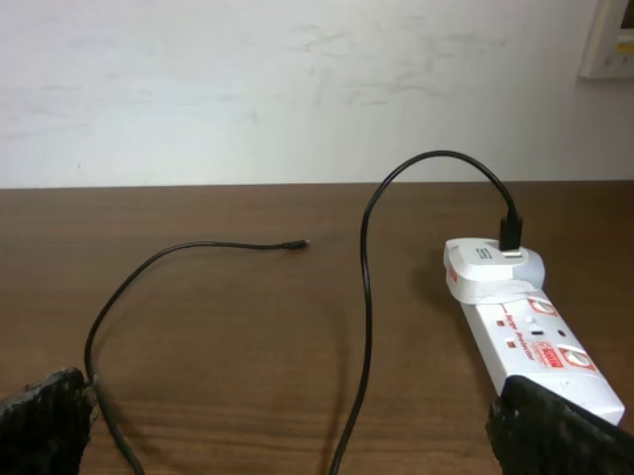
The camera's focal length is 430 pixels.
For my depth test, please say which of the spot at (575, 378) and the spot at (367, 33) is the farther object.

The spot at (367, 33)

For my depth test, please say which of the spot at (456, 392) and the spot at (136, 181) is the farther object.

The spot at (136, 181)

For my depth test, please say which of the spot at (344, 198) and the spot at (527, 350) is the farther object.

The spot at (344, 198)

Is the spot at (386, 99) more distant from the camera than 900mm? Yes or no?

No

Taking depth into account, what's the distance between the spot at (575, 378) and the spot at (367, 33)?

434mm

